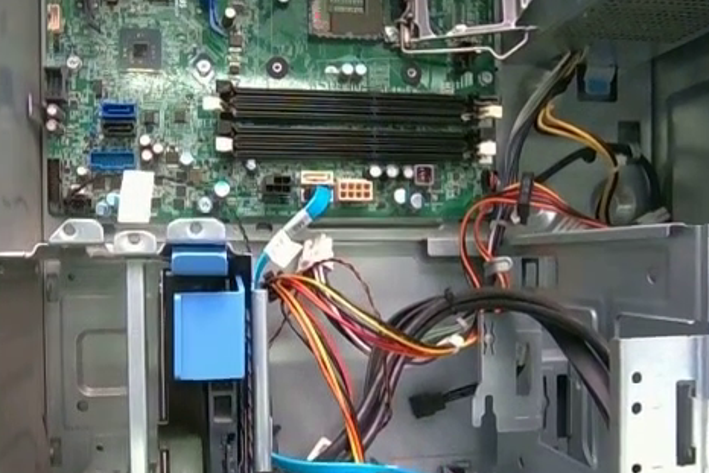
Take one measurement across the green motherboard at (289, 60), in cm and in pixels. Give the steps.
Actual size ≈ 24.0 cm
Edges: (44, 60), (492, 60)
Size in pixels = 492 − 44 = 448 px
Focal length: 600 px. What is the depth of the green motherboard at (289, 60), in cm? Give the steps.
Depth = focal length × actual size ÷ size in pixels = 600 × 24.0 ÷ 448 = 32.1 cm
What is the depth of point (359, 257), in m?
0.341
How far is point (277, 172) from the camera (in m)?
0.321
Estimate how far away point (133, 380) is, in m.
0.179
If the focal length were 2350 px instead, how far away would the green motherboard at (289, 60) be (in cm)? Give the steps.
Depth = focal length × actual size ÷ size in pixels = 2350 × 24.0 ÷ 448 = 125.9 cm
